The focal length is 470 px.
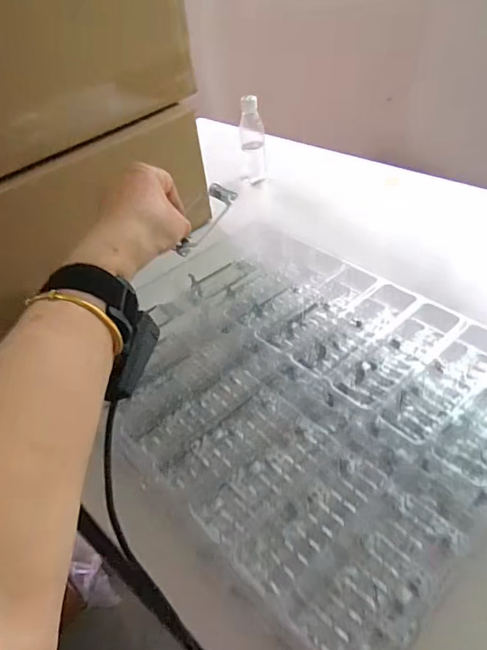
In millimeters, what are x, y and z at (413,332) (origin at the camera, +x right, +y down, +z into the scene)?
(188, 8, 519)

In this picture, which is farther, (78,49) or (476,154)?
(476,154)

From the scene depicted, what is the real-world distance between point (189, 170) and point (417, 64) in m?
1.053

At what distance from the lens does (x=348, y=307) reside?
56.3 centimetres

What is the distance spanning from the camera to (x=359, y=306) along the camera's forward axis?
56.1 centimetres

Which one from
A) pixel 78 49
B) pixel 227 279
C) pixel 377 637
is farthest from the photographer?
pixel 78 49

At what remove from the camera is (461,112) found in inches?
56.59

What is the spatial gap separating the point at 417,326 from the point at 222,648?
0.382 m

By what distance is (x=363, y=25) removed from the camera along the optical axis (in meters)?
1.582

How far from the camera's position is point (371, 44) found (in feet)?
5.215

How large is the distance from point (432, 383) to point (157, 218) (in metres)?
0.302

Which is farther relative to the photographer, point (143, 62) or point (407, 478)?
point (143, 62)

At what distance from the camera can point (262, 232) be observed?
67.0 centimetres

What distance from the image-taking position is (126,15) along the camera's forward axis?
2.254 ft

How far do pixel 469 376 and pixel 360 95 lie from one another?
1513 mm

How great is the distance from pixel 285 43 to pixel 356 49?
326 mm

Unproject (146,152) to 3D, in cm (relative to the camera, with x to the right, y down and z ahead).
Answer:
(-16.6, -29.5, 80.5)

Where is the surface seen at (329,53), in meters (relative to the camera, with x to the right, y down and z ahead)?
(0.316, -0.991, 1.718)

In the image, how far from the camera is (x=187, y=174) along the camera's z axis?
850 millimetres

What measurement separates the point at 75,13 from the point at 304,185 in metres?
0.513

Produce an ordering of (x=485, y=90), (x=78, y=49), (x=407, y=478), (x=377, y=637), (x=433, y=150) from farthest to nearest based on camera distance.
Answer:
(x=433, y=150) → (x=485, y=90) → (x=78, y=49) → (x=407, y=478) → (x=377, y=637)

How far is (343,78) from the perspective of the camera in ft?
5.624

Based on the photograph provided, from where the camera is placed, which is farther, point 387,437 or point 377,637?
point 387,437
